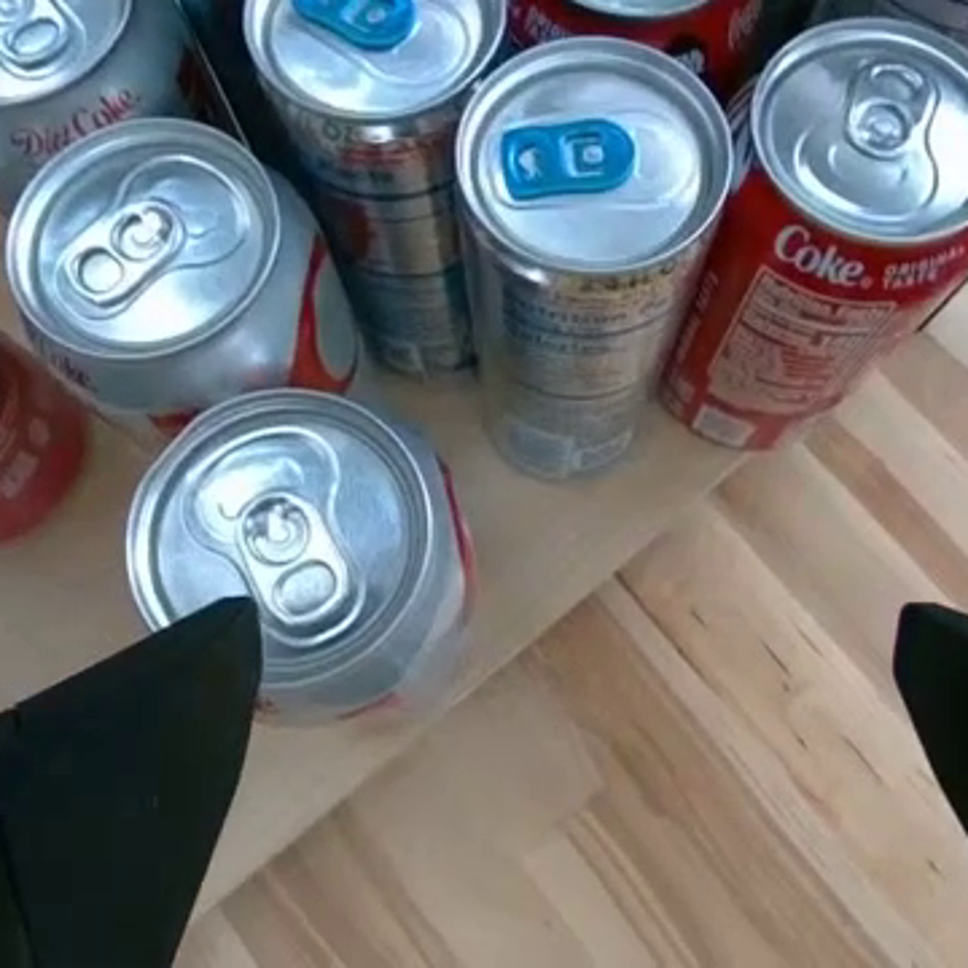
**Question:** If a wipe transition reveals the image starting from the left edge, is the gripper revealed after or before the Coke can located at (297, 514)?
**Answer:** after

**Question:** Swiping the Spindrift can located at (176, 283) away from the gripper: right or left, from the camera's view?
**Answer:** left

